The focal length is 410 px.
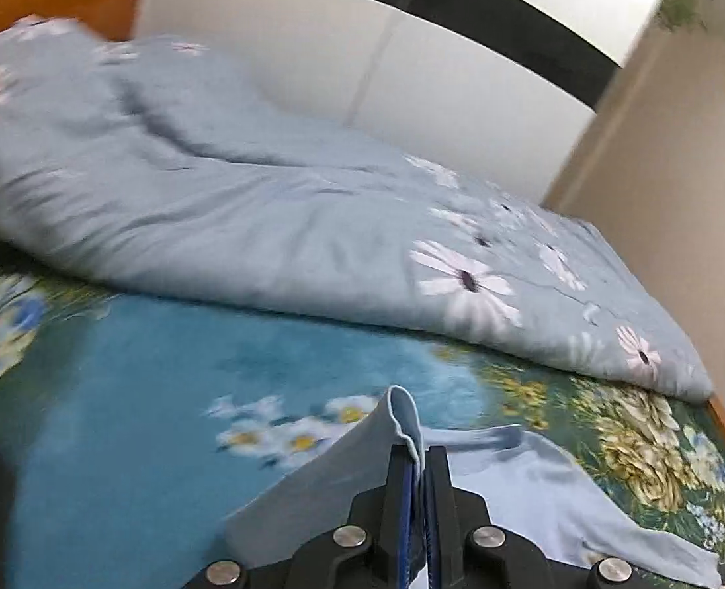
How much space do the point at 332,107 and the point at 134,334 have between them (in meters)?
1.316

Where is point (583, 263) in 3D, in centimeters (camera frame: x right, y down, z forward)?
(58.4, -9.7, 96.9)

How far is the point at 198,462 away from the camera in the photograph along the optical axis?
0.336 m

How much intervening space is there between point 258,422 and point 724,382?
2177 mm

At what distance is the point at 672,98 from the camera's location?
76.81 inches

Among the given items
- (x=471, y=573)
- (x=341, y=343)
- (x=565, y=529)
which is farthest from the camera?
(x=341, y=343)

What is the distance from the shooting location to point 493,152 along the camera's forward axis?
1.613 meters

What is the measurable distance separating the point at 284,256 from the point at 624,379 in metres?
0.672

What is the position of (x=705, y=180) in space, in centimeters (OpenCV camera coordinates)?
(196.4, -76.9, 169.3)

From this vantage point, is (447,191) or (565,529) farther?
(447,191)

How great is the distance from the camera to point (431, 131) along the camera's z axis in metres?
1.554

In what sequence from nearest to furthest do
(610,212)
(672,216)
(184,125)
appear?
(184,125), (672,216), (610,212)

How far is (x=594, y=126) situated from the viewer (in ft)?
8.459

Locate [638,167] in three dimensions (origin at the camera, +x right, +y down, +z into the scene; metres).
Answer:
(1.833, -0.942, 2.217)

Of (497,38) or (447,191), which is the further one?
(497,38)

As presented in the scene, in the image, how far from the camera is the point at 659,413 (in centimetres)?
65.7

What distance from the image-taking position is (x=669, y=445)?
58.0cm

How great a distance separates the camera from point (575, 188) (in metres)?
2.776

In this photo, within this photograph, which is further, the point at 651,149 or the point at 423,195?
the point at 651,149

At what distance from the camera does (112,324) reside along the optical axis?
421 millimetres

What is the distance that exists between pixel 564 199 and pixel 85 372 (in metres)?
3.231

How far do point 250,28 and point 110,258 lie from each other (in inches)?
49.58

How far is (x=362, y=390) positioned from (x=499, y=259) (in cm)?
38.6
